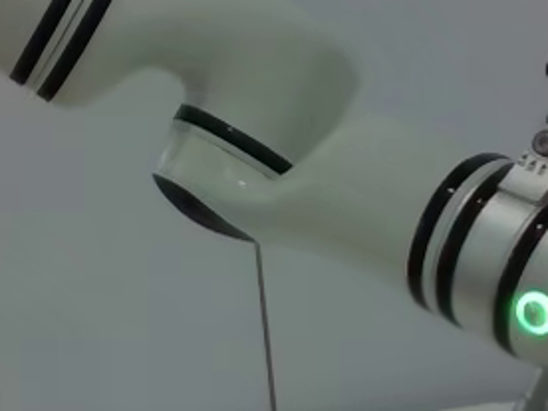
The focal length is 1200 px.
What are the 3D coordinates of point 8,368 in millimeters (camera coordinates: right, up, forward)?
(-164, -100, 733)

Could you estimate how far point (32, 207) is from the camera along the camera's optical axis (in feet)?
2.387

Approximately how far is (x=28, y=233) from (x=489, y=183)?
39.9 cm

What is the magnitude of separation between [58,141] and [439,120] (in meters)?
0.241

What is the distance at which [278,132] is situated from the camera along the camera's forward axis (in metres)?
0.420

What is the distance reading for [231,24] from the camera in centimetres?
42.2

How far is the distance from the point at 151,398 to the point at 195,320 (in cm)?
5.7

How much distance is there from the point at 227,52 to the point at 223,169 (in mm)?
40

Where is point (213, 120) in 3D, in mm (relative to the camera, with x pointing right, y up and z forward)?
(-21, 30, 423)

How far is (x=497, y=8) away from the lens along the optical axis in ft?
2.550

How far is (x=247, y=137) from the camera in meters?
0.420

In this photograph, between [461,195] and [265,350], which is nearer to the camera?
[461,195]

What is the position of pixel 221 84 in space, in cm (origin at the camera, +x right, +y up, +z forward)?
(-1.8, 4.2, 42.3)

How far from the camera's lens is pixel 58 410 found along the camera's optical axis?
2.433 ft

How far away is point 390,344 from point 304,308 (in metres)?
0.063

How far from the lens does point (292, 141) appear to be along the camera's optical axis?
16.54 inches

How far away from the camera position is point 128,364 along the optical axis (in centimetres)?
74.9

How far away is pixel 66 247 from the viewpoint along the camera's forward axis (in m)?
0.735

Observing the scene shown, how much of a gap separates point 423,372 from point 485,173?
16.36 inches

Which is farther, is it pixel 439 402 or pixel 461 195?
pixel 439 402
